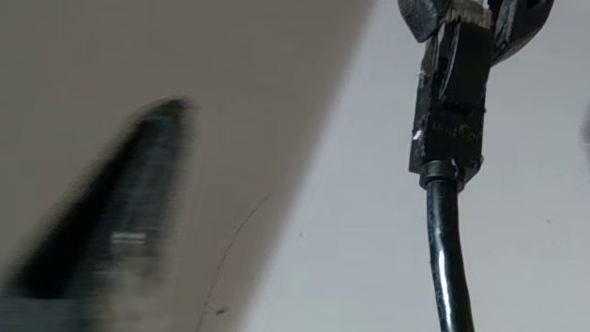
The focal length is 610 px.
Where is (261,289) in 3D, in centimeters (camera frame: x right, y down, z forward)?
(-1.9, 7.5, 37.6)

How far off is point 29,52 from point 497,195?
13.11 inches

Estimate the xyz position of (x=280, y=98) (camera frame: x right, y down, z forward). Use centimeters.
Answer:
(-0.9, -4.7, 43.2)

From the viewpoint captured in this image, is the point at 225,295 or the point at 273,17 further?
the point at 273,17

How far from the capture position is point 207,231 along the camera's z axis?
38.7 cm

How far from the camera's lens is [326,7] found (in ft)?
1.539

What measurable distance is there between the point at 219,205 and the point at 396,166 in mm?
124

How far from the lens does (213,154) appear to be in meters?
0.408

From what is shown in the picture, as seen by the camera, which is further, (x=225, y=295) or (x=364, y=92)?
(x=364, y=92)

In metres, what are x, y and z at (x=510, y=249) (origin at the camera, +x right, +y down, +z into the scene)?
(0.147, 0.057, 0.406)

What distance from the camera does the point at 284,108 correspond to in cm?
42.9

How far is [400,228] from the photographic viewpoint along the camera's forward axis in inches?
15.86

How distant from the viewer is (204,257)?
0.379 metres

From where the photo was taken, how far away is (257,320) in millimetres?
368

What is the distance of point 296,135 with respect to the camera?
1.385 ft

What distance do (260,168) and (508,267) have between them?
0.586 feet

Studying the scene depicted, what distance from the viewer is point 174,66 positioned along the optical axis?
43.1 centimetres

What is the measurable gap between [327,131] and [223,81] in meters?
0.081

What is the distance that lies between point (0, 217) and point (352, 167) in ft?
0.718

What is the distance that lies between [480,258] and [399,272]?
0.191ft
